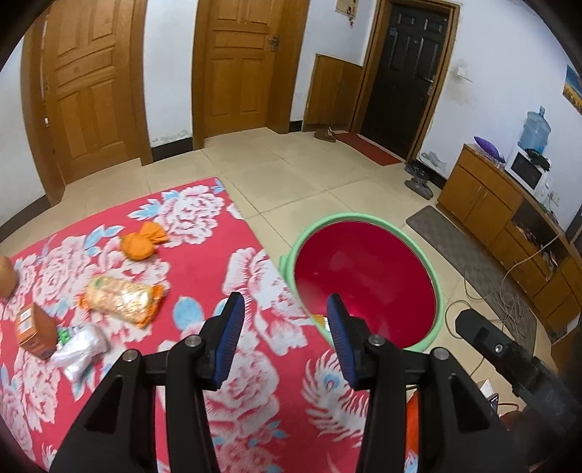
(1) How far is the red floral cloth @ x=218, y=262 from where the picture was taken? Tell me briefly.
Solution: Its depth is about 255 millimetres.
(2) How far is the orange wrapper @ x=142, y=244 from where the picture was taken? Tell me briefly.
Solution: Its depth is about 230 millimetres.
(3) How far is the grey mat @ x=447, y=233 from where the picture was taken? Tell me briefly.
Solution: Its depth is about 1304 millimetres.
(4) How far is the surface at x=436, y=219 from where the picture was taken? Tell me briefly.
Solution: Its depth is about 1392 millimetres.
(5) How far is the surface at x=305, y=317 from where the picture was taken? Tell me briefly.
Solution: Its depth is about 220 millimetres.
